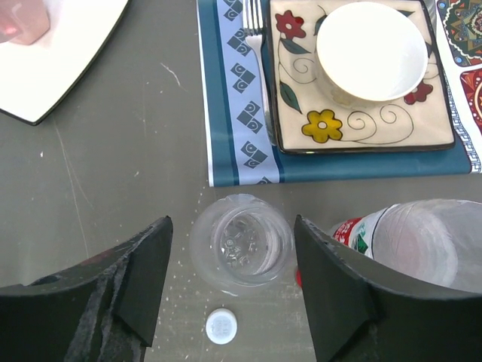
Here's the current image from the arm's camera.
Gripper fixed: must the bottle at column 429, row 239 move left to align with it?
=> yes
With fingertips that can travel 20 cm in a straight line, would the gripper manage to reach the white bowl at column 370, row 49?
=> no
If a person carried the bottle to the white bowl at column 370, row 49, would they be moving it farther from the camera or closer to the camera?
=> farther
Considering only the vertical axis of the image, is the bottle down or up from the white bowl at column 370, row 49?
=> down
